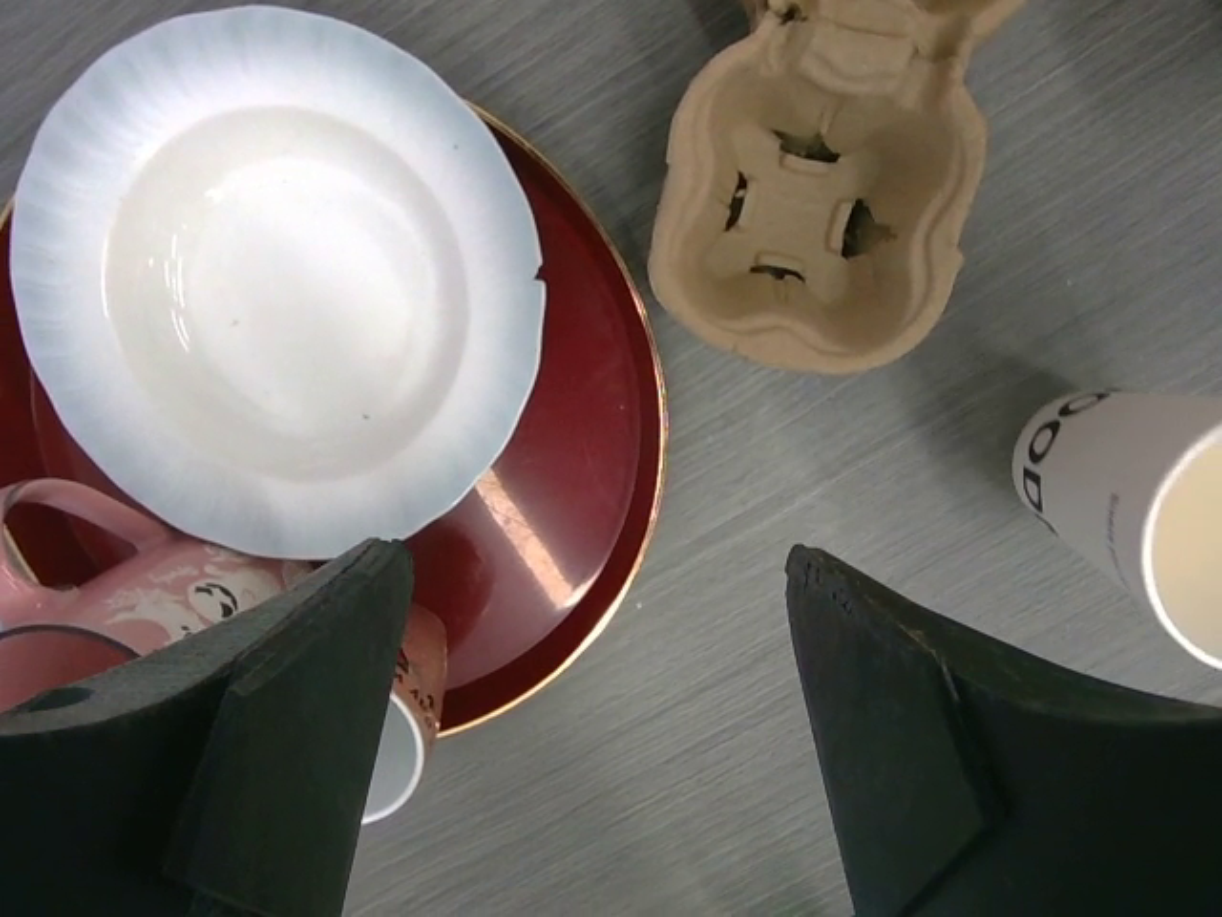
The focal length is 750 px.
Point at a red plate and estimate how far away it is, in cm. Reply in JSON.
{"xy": [531, 562], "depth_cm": 35.5}
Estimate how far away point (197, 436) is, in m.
0.315
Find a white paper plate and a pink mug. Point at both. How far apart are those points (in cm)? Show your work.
White paper plate: at (277, 258), depth ≈ 31.3 cm
Pink mug: at (184, 583), depth ≈ 27.9 cm
Difference across the image ≈ 13.2 cm
Depth difference = 31.3 - 27.9 = 3.4 cm
Total distance = √(difference across the image² + depth difference²) = √(13.2² + 3.4²) = 13.6 cm
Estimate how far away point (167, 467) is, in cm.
31.0
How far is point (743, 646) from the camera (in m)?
0.368
